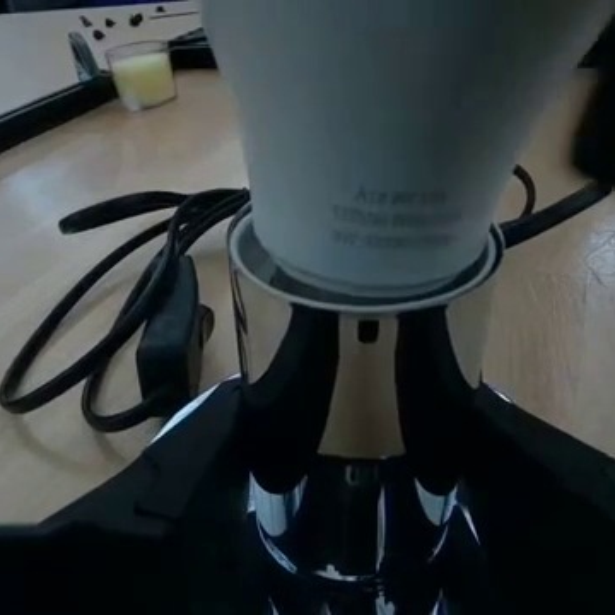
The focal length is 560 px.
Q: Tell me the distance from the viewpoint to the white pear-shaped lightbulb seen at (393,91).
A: Depth: 5.4 cm.
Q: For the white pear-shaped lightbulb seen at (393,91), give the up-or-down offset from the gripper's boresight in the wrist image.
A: You need 5.7 cm up.
